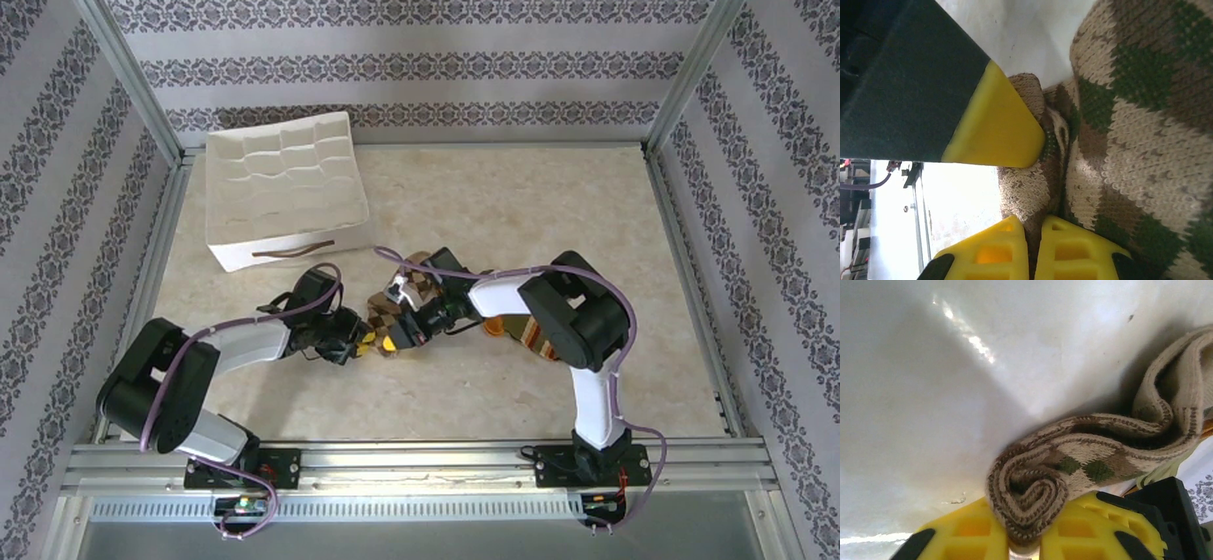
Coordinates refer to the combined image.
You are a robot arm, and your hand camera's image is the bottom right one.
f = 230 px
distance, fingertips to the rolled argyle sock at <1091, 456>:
4cm.
